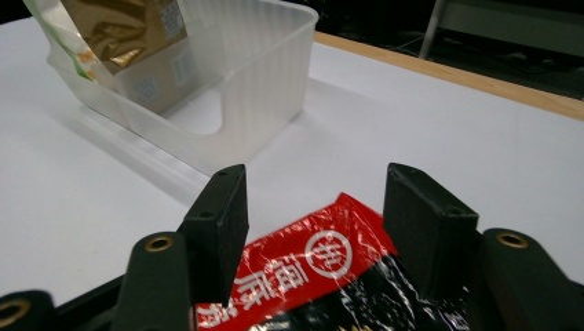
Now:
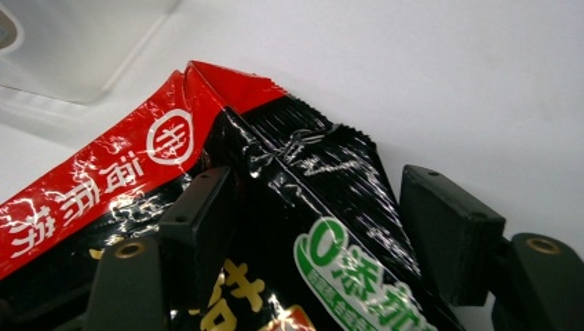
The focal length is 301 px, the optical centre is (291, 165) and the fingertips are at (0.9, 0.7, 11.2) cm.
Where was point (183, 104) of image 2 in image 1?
[342, 229]
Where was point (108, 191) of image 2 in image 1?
[281, 288]
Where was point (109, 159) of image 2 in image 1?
[274, 254]
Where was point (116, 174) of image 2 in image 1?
[285, 273]
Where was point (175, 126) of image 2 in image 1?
[331, 244]
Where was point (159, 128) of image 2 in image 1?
[316, 241]
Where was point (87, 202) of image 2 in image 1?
[260, 292]
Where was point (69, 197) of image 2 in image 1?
[244, 283]
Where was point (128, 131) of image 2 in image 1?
[292, 237]
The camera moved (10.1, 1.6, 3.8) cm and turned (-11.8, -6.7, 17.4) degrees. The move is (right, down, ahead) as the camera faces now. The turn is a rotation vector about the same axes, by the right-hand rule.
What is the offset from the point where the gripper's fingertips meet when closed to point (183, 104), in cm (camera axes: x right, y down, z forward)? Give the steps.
In image 1: (342, 229)
Lens distortion: small
With the camera's turn undone = (342, 229) rotated by (11.8, 6.7, -17.4) degrees = (385, 144)
Shift in x = 385 − 183 = 202 px
Pixels from centre = 385 − 291 = 94 px
Depth = (focal length × move right − pixels from centre × move ahead) / shift = (301 × 10.1 − 94 × 3.8) / 202 = (3040.1 − 357.2) / 202 = 2682.9 / 202 = 13.3 cm
Right of the camera = (x − centre x) × depth / focal length = (183 − 291) × 13.3 / 301 = -4.8 cm
Down from the camera = (y − centre y) × depth / focal length = (104 − 165) × 13.3 / 301 = -2.7 cm
From the fingertips = (right, down, depth) − fingertips = (-4.8, -2.7, 13.3) − (0.9, 0.7, 11.2) = (-5.7, -3.4, 2.1) cm
Would closing now pinch that exact spot? no
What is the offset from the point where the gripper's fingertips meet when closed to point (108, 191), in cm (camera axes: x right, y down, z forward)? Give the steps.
In image 1: (281, 288)
Lens distortion: small
With the camera's turn undone = (281, 288) rotated by (11.8, 6.7, -17.4) degrees = (342, 214)
Shift in x = 342 − 108 = 234 px
Pixels from centre = 342 − 291 = 51 px
Depth = (focal length × move right − pixels from centre × move ahead) / shift = (301 × 10.1 − 51 × 3.8) / 234 = (3040.1 − 193.8) / 234 = 2846.3 / 234 = 12.2 cm
Right of the camera = (x − centre x) × depth / focal length = (108 − 291) × 12.2 / 301 = -7.4 cm
Down from the camera = (y − centre y) × depth / focal length = (191 − 165) × 12.2 / 301 = 1.1 cm
From the fingertips = (right, down, depth) − fingertips = (-7.4, 1.1, 12.2) − (0.9, 0.7, 11.2) = (-8.3, 0.4, 1.0) cm
Would closing now pinch that exact spot? no
